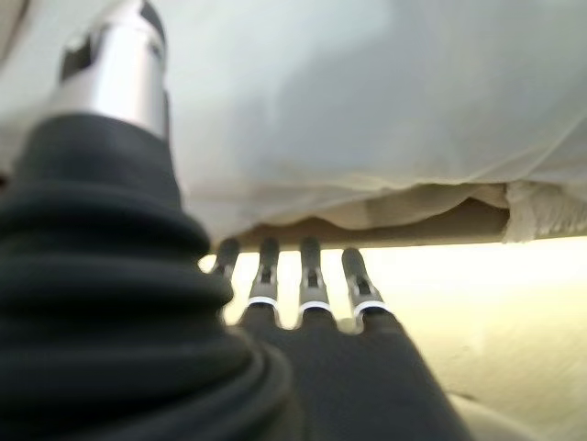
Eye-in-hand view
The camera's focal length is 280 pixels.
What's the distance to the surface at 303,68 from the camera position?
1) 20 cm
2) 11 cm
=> 1
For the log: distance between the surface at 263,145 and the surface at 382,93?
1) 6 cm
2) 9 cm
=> 2
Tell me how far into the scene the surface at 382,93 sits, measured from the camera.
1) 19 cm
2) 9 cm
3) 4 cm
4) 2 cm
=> 1
